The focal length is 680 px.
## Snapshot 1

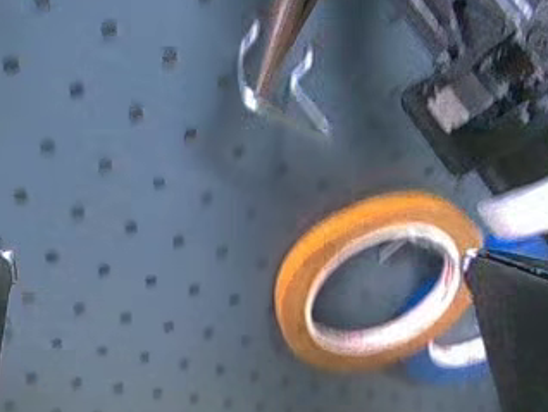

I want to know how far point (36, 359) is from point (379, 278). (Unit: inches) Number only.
6.7
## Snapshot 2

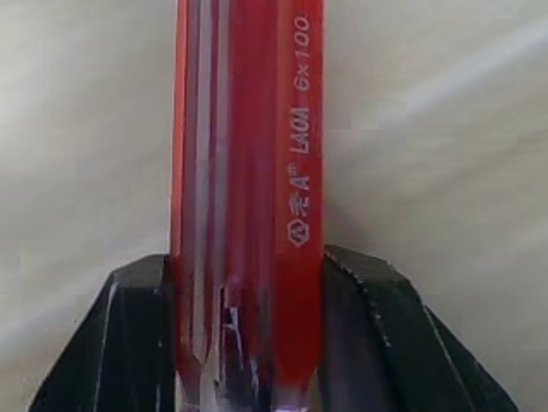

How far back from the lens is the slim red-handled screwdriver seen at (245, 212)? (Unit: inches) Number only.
3.7
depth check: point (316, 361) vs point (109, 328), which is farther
point (316, 361)
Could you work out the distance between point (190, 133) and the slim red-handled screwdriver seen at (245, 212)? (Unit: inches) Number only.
0.6
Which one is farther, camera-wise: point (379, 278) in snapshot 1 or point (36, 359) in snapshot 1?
point (379, 278) in snapshot 1
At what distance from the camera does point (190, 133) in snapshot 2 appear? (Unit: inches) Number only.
3.9
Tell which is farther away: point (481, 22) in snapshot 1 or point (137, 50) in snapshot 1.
point (137, 50) in snapshot 1
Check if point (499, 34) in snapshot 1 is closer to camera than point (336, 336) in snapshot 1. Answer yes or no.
yes
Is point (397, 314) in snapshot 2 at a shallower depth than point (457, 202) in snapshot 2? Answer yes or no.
yes
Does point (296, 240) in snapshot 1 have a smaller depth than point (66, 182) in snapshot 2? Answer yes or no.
no
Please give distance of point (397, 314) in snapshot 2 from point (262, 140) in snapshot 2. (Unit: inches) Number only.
1.2
